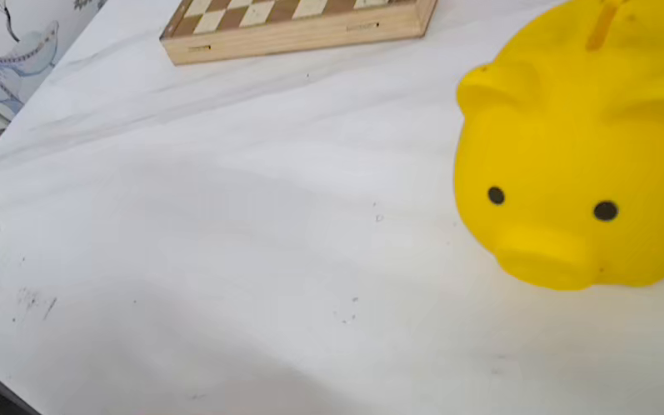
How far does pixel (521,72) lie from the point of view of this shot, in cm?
24
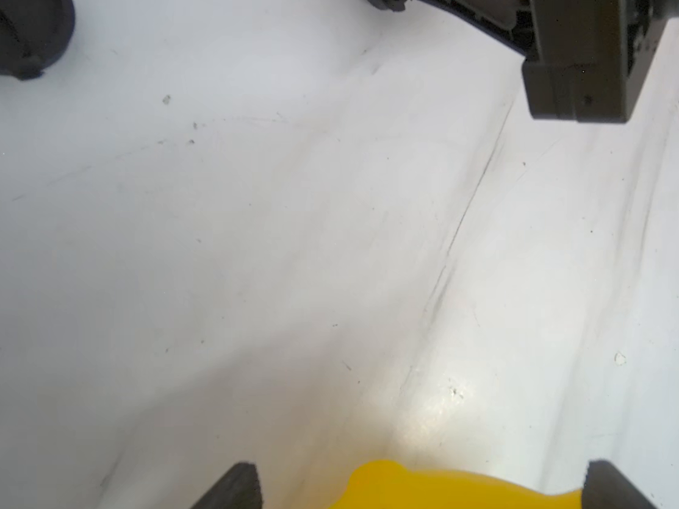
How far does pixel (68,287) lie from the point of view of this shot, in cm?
13
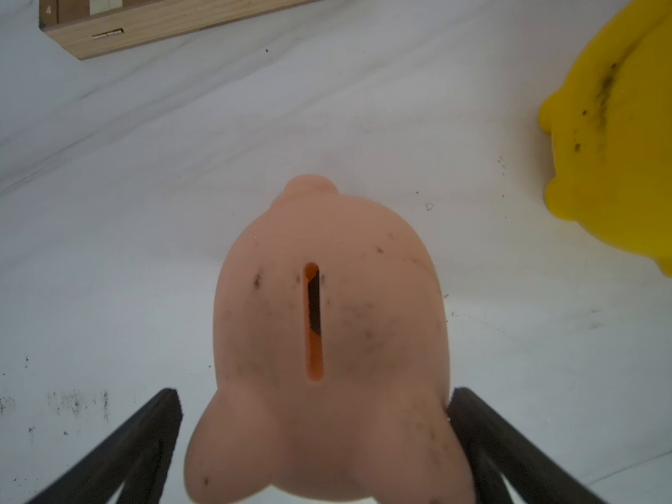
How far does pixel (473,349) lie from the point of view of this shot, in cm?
17
